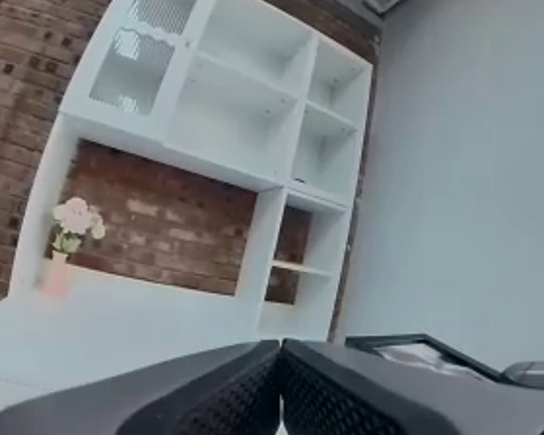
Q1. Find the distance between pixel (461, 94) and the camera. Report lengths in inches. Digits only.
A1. 43.8

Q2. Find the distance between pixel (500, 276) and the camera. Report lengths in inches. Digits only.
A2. 34.4

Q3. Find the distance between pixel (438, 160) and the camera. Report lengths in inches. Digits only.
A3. 46.5

